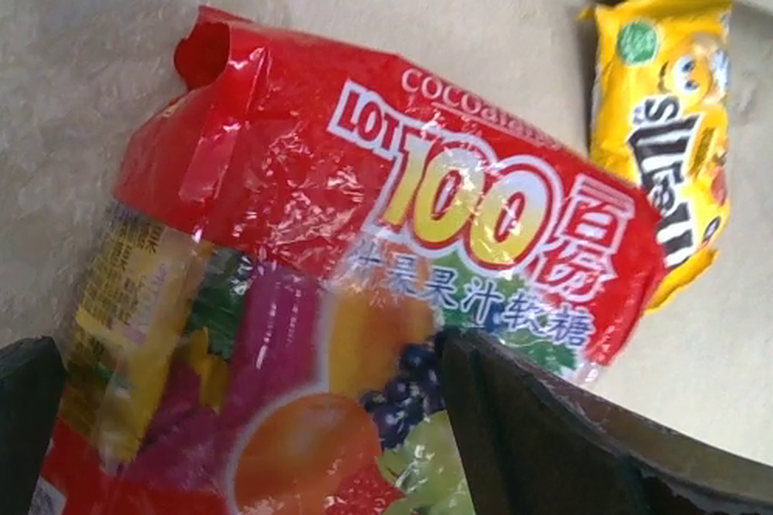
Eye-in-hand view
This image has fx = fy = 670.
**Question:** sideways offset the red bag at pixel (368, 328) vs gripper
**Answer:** Right: 0.024 metres

